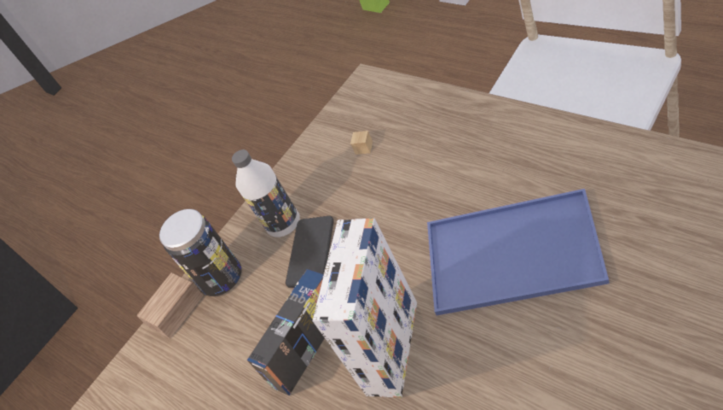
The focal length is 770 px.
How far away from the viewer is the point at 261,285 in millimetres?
1343

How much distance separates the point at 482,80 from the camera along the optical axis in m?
2.824

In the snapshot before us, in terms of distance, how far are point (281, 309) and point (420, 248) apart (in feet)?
0.847

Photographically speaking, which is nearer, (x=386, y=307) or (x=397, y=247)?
(x=386, y=307)

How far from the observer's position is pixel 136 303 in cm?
268.1

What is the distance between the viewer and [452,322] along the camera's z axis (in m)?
1.174

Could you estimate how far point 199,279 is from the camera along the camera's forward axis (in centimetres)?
131.6

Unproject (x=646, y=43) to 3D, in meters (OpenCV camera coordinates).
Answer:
(0.986, -0.555, 2.672)

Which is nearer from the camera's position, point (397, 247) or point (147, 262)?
point (397, 247)

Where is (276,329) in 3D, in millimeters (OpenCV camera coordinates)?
(-127, 185, 1155)

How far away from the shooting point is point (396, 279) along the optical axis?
44.37 inches

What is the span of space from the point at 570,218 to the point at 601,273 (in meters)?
0.115

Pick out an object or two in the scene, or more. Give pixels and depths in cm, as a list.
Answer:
- phone (309, 248): 135.0 cm
- bottle (265, 195): 132.1 cm
- cube (361, 143): 144.4 cm
- tray (515, 253): 121.1 cm

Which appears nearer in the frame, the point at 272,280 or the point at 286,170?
the point at 272,280

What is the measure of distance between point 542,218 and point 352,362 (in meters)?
0.401

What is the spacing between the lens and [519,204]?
1.258m

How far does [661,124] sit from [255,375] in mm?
1720

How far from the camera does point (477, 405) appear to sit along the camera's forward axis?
3.535ft
